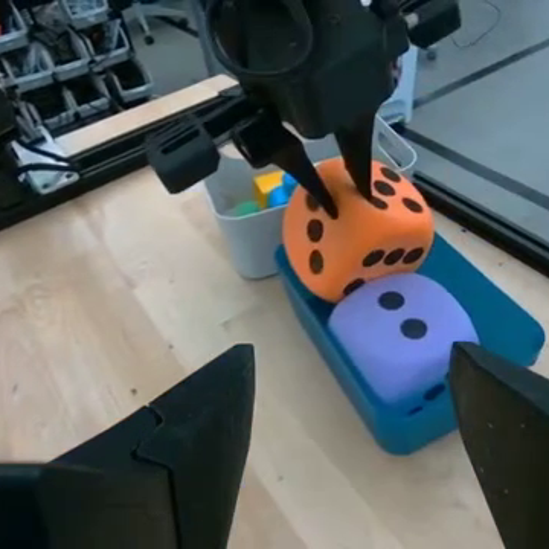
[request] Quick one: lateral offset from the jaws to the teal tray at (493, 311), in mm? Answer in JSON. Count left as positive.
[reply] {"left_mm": -120}
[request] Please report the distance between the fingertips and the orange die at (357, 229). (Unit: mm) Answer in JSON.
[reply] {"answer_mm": 205}
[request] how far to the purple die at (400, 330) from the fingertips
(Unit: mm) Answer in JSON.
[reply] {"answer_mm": 206}
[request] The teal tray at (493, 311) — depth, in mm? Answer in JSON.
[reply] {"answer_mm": 335}
